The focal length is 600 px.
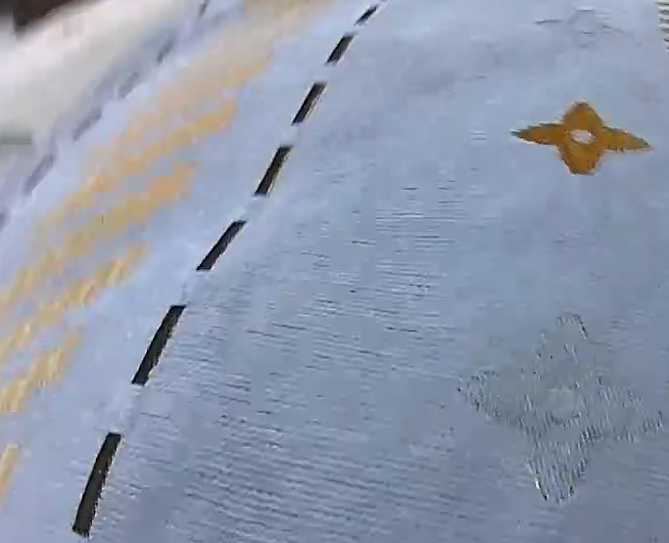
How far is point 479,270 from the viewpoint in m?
0.147

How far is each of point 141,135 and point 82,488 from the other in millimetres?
163

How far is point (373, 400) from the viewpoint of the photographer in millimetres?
127

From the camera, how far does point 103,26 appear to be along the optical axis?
0.427 m

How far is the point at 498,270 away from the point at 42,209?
18.7 cm

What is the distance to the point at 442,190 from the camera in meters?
0.173

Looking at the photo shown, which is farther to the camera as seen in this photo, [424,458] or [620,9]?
[620,9]

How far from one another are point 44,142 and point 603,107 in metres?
0.262

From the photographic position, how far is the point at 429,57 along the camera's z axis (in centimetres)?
23.9

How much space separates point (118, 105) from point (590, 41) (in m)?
0.222

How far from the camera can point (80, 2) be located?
1.779ft

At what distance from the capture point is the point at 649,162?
0.539 feet

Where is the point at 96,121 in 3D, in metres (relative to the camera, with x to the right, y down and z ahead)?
(-0.121, -0.078, 0.280)

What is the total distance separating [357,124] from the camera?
0.690 feet

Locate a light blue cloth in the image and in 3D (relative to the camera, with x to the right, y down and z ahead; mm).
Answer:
[446,324], at (26, 12, 138)

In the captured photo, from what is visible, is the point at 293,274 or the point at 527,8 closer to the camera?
the point at 293,274

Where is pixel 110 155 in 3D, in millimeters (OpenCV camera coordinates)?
(-98, -53, 247)

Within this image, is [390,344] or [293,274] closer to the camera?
[390,344]
